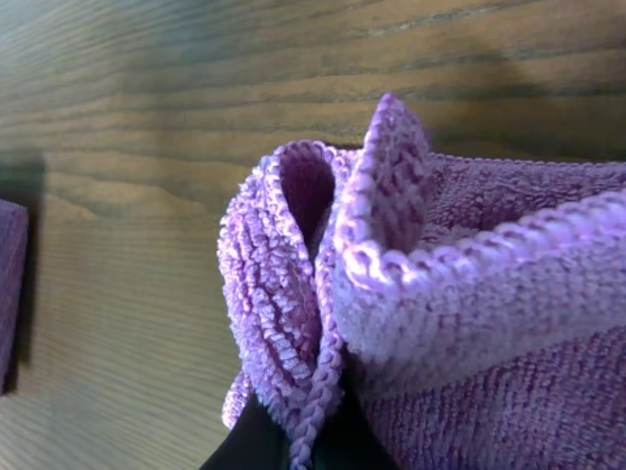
From the viewpoint of this photo, point (215, 330) is 18.4 cm away.
Point (493, 159) lies at roughly 12.0 cm from the camera.
Point (442, 116) is at a depth of 13.8 cm.
